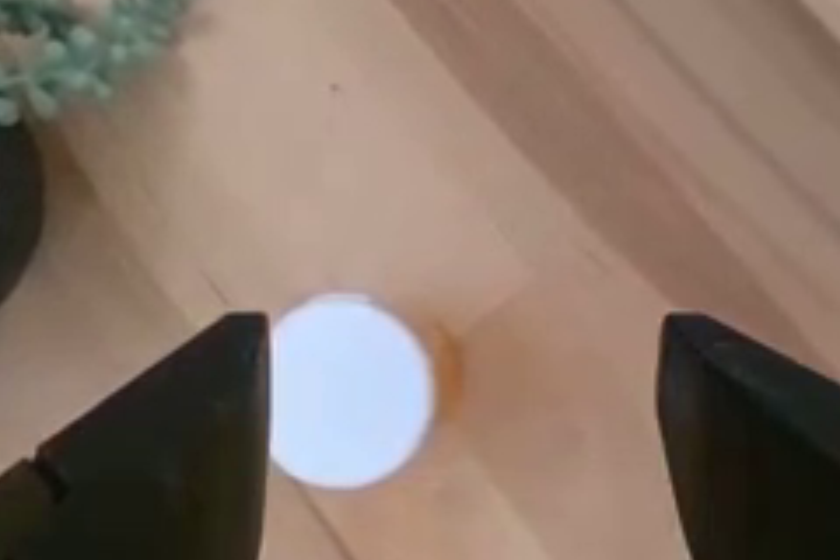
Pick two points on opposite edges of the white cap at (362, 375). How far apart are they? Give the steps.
Actual size ≈ 4.5 cm
Edges: (362, 295), (362, 488)
Size in the image = 488 − 295 = 193 px
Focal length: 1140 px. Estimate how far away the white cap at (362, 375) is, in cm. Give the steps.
Distance from the camera = focal length × actual size / size in the image = 1140 × 4.5 / 193 = 26.6 cm
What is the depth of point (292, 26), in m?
0.35
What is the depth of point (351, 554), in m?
0.33
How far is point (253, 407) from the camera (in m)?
0.09
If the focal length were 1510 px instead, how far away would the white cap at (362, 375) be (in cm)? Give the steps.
Distance from the camera = focal length × actual size / size in the image = 1510 × 4.5 / 193 = 35.2 cm
